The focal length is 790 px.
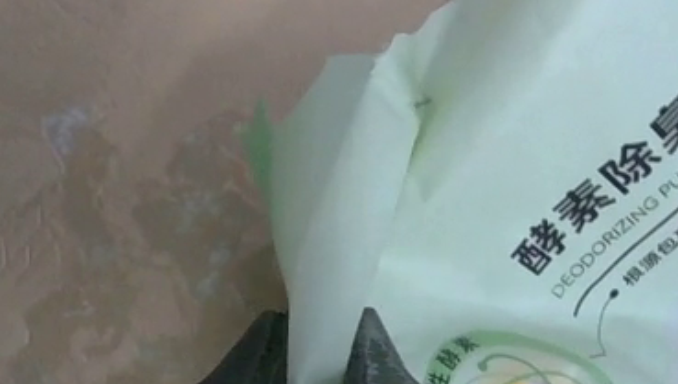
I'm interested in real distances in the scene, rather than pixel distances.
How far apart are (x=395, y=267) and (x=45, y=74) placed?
0.16m

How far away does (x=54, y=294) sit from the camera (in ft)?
0.81

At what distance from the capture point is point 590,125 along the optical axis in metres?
0.16

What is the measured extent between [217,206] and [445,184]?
5.41 inches

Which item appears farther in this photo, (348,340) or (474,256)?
(474,256)

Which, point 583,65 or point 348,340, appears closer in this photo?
point 348,340

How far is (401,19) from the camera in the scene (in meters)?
0.34

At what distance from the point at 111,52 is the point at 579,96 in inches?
6.83

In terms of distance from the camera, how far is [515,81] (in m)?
0.15

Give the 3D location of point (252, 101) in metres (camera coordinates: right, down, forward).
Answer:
(-0.032, -0.033, 0.294)

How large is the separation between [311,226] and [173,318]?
0.14 meters

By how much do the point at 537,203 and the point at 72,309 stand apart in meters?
0.15

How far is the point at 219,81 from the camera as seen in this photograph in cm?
29.0

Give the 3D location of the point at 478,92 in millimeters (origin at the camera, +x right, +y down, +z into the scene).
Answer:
(28, -19, 154)

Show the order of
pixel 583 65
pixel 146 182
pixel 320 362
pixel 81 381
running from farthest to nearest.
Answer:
pixel 146 182 > pixel 81 381 > pixel 583 65 > pixel 320 362

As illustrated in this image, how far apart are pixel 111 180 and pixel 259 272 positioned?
2.37 inches

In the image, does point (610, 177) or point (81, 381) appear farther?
point (81, 381)

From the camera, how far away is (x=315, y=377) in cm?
12.0

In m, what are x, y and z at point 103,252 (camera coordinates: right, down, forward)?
(-0.076, 0.020, 0.258)

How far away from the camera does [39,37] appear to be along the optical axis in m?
0.26

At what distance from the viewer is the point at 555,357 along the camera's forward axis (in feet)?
0.54

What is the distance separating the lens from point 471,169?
0.16m

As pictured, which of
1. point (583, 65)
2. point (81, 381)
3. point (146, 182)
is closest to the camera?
point (583, 65)
